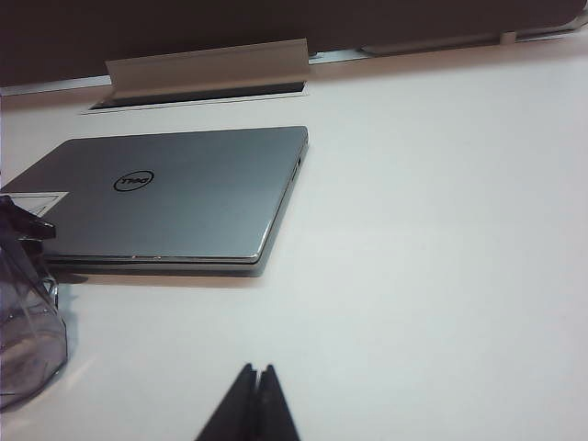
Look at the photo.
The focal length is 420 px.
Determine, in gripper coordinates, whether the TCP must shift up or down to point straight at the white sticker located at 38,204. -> Down
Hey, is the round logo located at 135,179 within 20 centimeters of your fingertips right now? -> No
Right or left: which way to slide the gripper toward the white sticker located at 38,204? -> Left
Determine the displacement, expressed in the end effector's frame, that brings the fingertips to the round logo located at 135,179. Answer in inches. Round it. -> 6 inches left / 4 inches down / 13 inches forward
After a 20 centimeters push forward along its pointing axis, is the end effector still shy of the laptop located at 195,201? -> Yes
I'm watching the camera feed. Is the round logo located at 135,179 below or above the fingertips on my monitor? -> Above
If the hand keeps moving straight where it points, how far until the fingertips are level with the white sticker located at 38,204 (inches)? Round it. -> 12 inches
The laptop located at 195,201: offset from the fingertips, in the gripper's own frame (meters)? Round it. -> 0.09 meters left / 0.10 meters down / 0.26 meters forward
